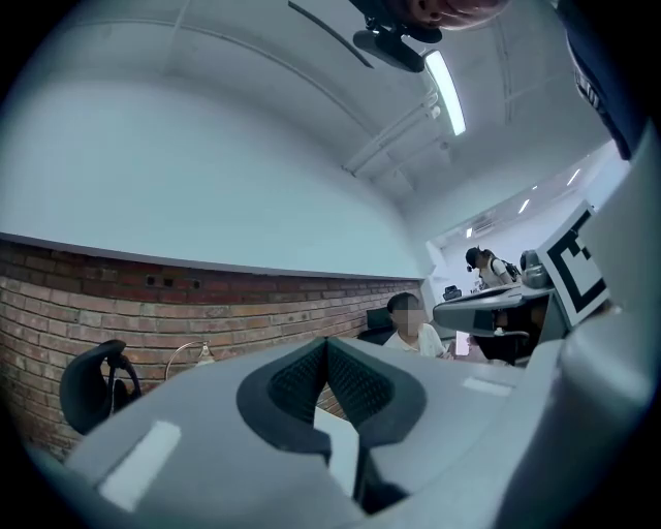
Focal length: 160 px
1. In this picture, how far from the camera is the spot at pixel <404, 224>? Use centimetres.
286.7
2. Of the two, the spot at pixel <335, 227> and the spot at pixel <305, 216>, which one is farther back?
spot at pixel <335, 227>
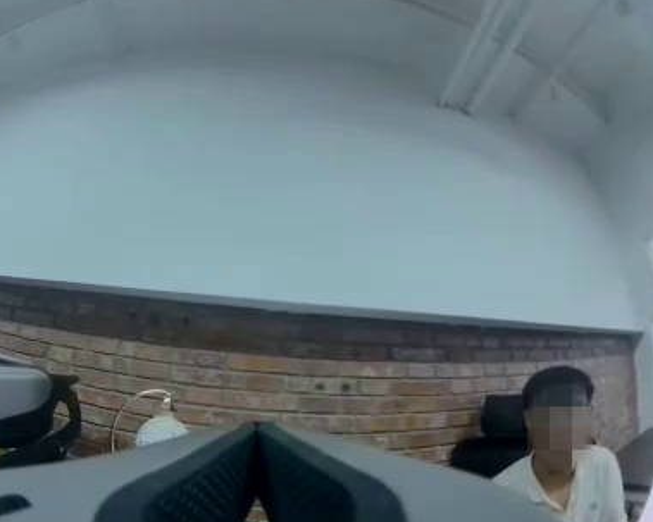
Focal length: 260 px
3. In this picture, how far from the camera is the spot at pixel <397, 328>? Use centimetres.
92.2
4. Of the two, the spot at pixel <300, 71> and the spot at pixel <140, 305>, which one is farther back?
spot at pixel <300, 71>
